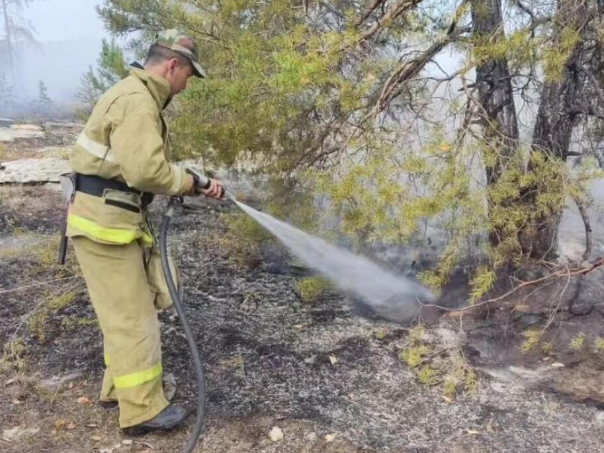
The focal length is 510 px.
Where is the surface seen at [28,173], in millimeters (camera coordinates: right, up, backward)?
(-4547, 879, -8361)

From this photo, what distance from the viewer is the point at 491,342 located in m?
3.78

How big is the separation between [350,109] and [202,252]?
2.77 meters

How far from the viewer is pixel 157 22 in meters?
5.17

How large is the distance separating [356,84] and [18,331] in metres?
3.04

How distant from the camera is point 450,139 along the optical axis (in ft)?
9.92

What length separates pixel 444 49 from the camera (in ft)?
11.8

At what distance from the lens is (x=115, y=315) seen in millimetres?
2674

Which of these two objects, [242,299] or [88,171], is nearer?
[88,171]

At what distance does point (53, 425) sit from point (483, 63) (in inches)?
134

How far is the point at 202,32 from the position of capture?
166 inches

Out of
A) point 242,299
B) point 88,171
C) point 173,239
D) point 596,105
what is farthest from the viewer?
point 173,239

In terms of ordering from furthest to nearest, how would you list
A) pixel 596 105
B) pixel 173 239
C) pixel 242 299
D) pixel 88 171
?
pixel 173 239
pixel 242 299
pixel 596 105
pixel 88 171

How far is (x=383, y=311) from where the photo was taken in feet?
14.2

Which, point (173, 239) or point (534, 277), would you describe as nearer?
point (534, 277)

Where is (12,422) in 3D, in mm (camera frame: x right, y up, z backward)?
(-1612, -1096, -2792)

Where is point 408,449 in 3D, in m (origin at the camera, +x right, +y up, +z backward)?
(0.56, -1.16, -2.64)

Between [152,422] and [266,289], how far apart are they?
82.7 inches

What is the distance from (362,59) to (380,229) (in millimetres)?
1210

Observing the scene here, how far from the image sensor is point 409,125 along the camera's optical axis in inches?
128

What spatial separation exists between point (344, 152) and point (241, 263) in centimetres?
212

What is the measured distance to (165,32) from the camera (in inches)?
108
